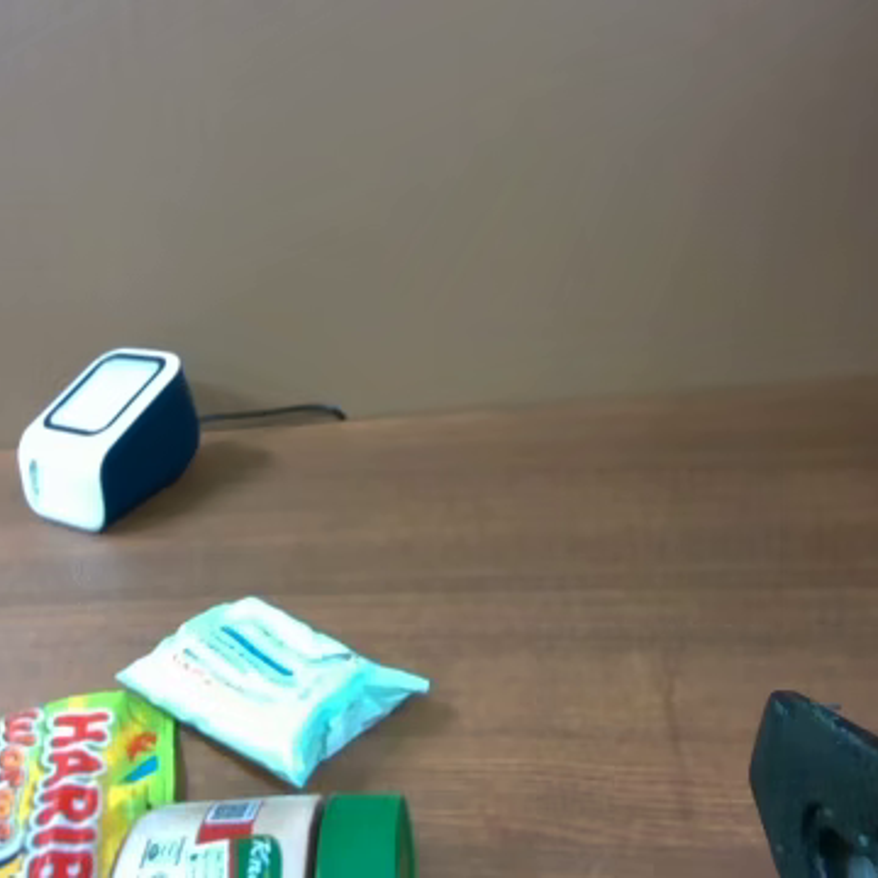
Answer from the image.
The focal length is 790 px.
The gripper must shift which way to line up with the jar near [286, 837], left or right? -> Left, I think.
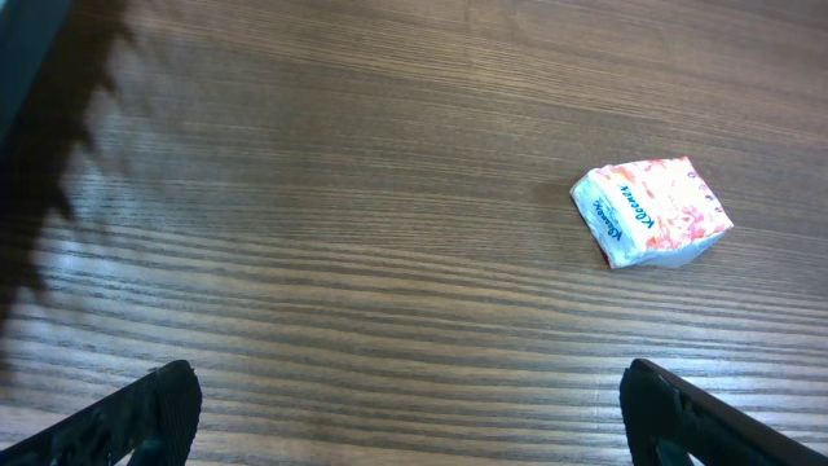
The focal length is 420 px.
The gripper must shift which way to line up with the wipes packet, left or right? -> Right, I think.
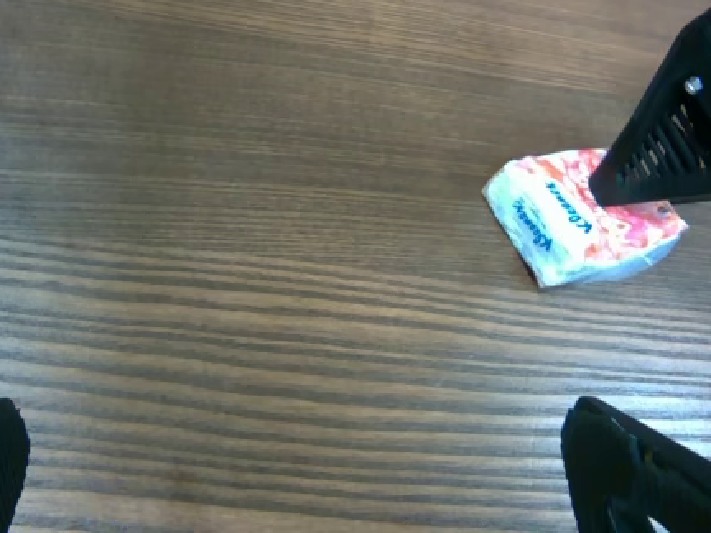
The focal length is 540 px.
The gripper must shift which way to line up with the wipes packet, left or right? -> Right, I think.
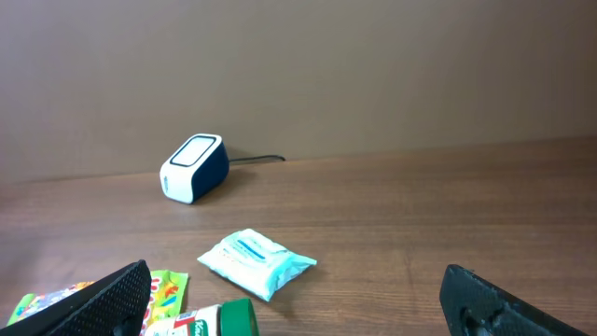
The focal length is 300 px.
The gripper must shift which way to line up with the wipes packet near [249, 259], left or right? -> Left, I think.
